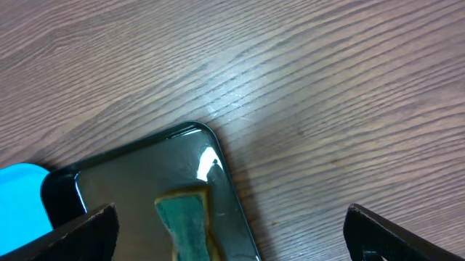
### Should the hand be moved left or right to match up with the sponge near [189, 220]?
left

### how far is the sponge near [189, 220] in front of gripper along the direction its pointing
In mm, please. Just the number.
103

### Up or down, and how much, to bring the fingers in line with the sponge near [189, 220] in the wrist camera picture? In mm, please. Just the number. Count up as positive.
-109

